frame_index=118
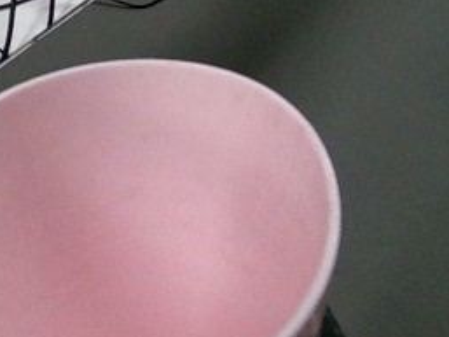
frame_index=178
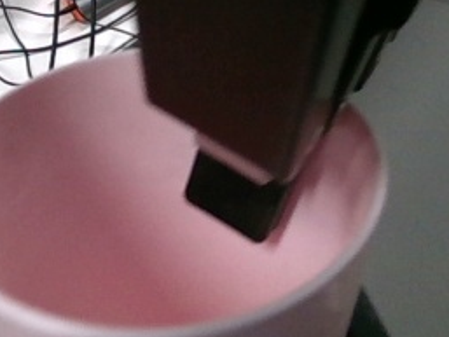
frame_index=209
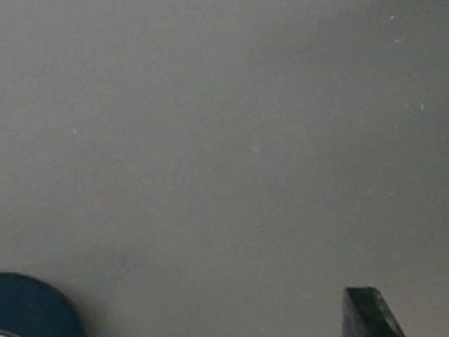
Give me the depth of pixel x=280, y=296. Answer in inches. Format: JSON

{"value_in": 27.1}

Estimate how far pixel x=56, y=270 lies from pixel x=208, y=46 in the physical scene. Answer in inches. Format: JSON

{"value_in": 11.0}

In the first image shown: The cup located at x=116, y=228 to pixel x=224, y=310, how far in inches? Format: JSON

{"value_in": 1.3}

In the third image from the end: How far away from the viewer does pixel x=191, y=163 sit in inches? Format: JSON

{"value_in": 5.7}

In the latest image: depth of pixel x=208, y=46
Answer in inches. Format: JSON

{"value_in": 22.2}

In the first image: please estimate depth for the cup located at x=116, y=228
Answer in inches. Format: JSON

{"value_in": 6.2}

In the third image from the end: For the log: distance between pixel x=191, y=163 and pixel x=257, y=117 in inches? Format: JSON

{"value_in": 0.9}

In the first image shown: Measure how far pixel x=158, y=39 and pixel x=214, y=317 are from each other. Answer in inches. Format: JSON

{"value_in": 23.3}

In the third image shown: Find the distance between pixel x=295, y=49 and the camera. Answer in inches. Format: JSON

{"value_in": 22.2}

